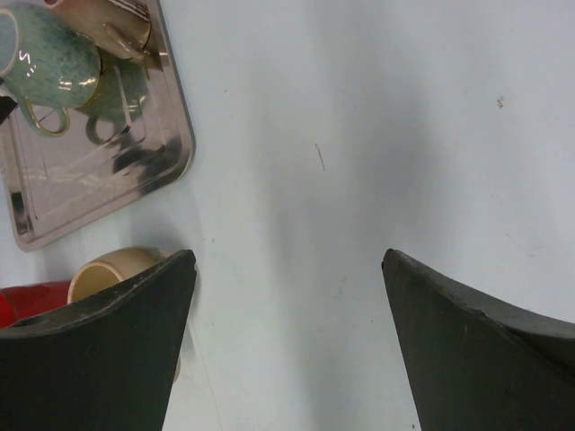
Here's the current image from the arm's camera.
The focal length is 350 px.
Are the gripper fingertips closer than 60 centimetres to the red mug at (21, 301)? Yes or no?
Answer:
Yes
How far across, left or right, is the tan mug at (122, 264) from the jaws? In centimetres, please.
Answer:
left by 14.7
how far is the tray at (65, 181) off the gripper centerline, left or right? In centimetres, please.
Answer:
left by 30.4
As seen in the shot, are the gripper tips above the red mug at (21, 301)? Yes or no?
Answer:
Yes
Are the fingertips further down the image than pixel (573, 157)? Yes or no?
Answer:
Yes
